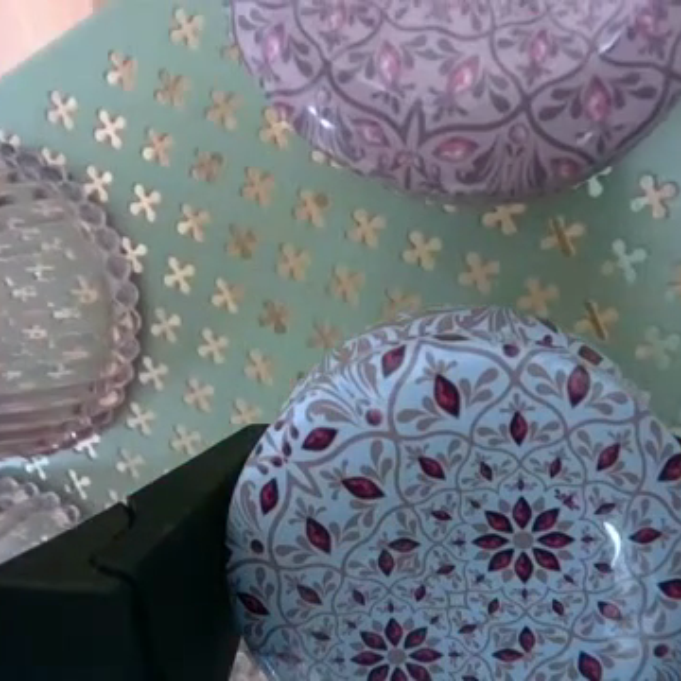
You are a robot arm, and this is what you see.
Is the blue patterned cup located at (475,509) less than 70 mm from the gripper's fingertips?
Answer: Yes.
